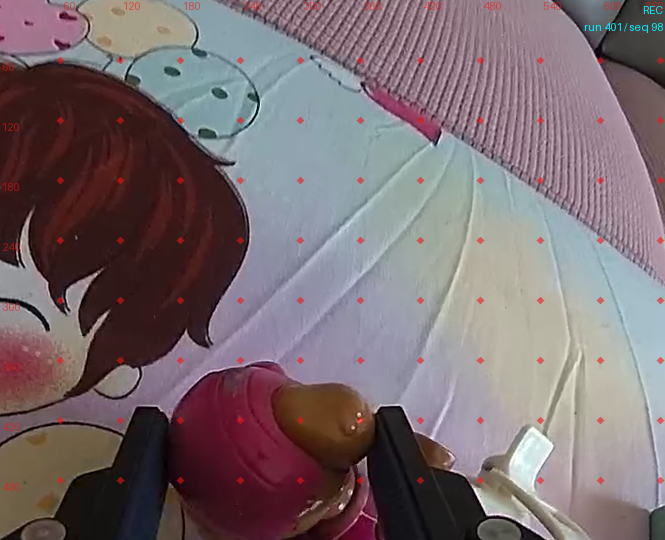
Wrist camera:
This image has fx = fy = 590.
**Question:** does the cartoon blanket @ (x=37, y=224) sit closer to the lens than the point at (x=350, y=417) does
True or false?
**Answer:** False.

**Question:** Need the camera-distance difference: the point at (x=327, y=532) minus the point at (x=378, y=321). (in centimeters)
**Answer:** -9.8 cm.

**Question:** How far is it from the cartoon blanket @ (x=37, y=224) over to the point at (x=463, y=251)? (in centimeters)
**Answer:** 17.5 cm.

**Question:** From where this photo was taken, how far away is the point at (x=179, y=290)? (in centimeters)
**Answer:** 17.9 cm.

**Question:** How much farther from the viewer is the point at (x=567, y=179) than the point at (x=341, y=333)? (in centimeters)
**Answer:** 19.1 cm.

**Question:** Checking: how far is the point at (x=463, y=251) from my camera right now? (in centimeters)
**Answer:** 25.8 cm.

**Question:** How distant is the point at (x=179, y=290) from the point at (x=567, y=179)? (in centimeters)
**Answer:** 31.0 cm.

